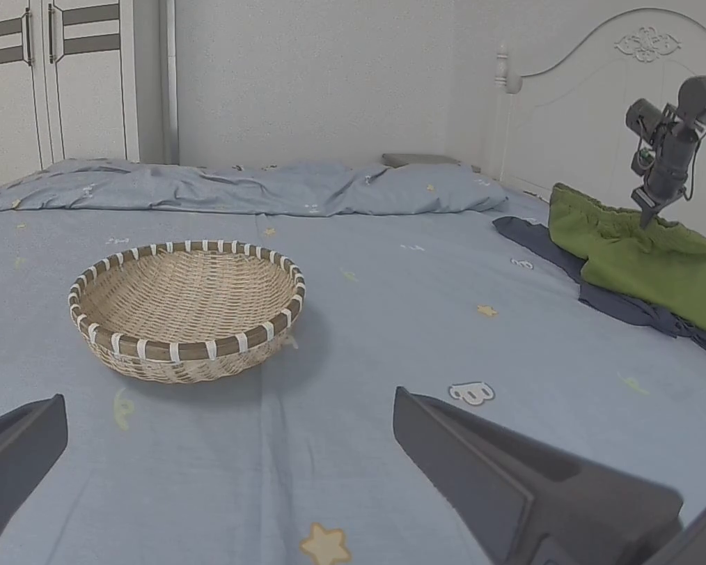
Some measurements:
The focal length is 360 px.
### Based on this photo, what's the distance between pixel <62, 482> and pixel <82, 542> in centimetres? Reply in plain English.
Roughly 5.8 cm.

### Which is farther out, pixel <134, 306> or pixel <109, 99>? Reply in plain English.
Pixel <109, 99>, by depth.

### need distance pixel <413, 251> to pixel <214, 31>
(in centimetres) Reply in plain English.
The distance is about 155.5 cm.

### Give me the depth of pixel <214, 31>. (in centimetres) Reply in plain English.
Its depth is about 143.4 cm.

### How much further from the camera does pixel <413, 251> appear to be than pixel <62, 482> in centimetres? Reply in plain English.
I'd say 54.9 cm.

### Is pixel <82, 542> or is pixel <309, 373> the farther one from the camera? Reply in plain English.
Pixel <309, 373>, I'd say.

